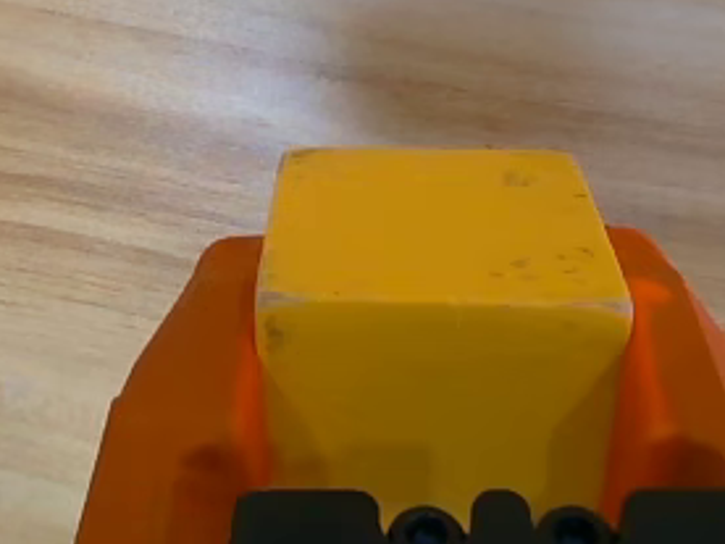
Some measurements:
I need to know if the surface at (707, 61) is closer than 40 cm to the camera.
Yes

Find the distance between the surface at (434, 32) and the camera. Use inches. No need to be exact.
8 in

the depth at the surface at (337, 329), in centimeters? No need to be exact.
11 cm

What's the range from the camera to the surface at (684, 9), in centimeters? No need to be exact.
19 cm

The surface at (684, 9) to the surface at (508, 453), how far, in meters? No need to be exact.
0.10 m

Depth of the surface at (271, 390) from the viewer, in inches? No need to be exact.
5 in

